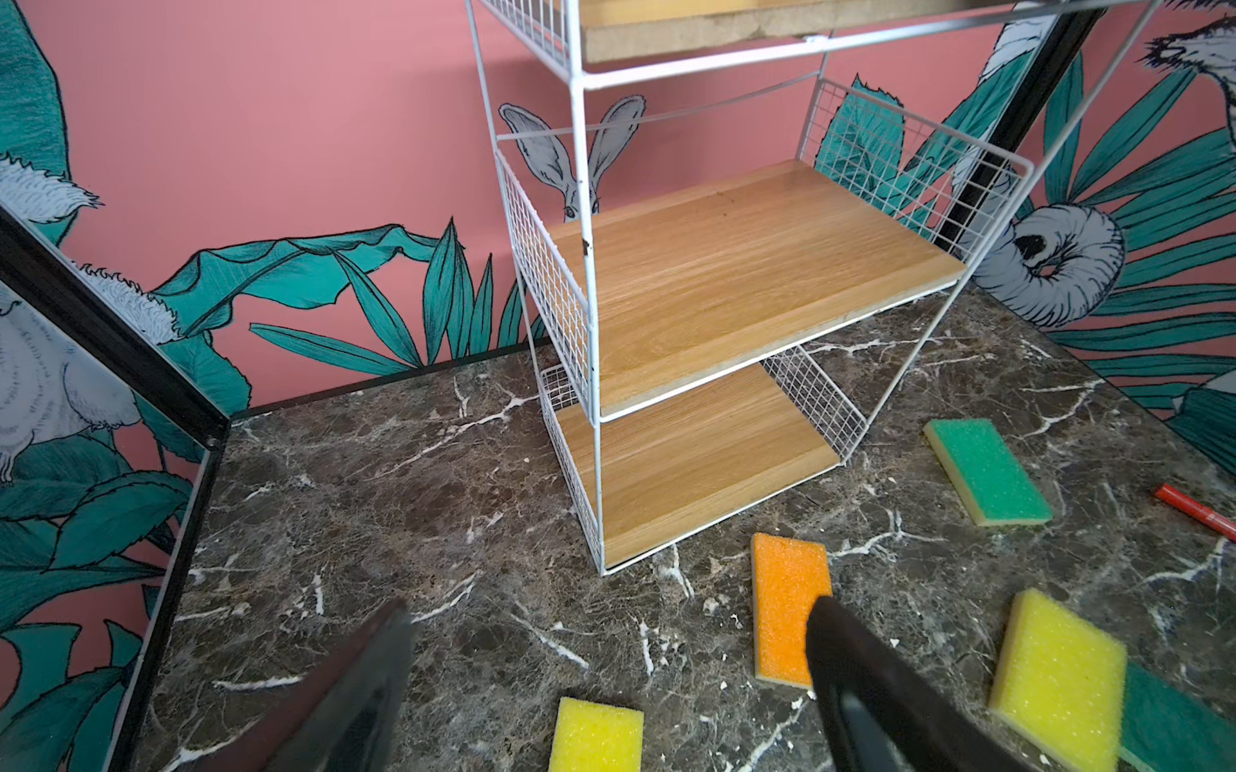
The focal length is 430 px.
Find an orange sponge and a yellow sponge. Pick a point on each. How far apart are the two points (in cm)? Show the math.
Orange sponge: at (792, 580), depth ≈ 40.8 cm
Yellow sponge: at (599, 733), depth ≈ 34.0 cm
Gap in the image plane ≈ 19.8 cm
Depth gap = 40.8 − 34.0 = 6.8 cm
Straight-line distance = √(gap in the image plane² + depth gap²) = √(19.8² + 6.8²) = 20.9 cm
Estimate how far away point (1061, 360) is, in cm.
59.5
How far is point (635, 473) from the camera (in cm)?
48.9
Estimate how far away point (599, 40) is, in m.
0.13
